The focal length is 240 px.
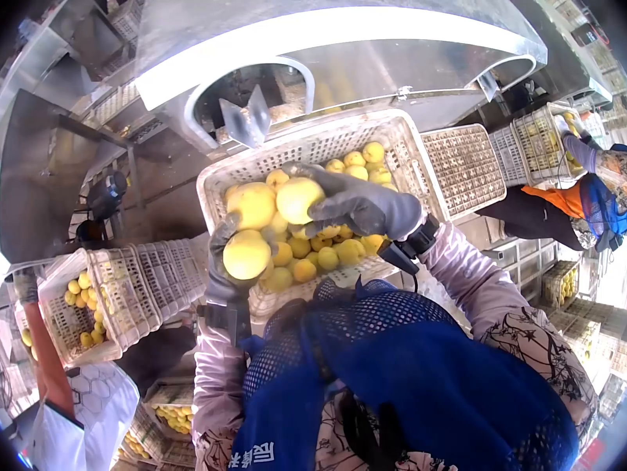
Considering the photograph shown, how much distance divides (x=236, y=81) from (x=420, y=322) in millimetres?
491

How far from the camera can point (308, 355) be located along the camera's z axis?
0.767 feet

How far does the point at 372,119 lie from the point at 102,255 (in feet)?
3.033

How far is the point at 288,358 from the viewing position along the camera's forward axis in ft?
0.798

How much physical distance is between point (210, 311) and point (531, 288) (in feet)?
7.926

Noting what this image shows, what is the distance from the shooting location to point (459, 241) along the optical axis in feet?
1.007

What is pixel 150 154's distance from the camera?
4.361 feet

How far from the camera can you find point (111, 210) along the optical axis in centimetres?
91.0

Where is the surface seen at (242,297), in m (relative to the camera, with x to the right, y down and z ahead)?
(-0.106, 0.092, 0.339)

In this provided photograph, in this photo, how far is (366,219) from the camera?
323 mm

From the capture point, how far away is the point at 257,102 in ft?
1.313

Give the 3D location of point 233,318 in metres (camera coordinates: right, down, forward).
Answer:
(-0.113, 0.116, 0.313)

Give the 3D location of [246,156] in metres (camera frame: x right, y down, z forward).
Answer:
(-0.147, -0.173, 0.492)

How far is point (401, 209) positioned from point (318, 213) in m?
0.115

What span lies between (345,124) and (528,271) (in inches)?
79.88

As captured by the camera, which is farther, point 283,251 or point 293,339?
point 283,251

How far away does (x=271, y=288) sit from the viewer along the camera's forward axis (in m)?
0.689

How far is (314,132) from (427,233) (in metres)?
0.331

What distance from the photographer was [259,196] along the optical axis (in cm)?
33.4
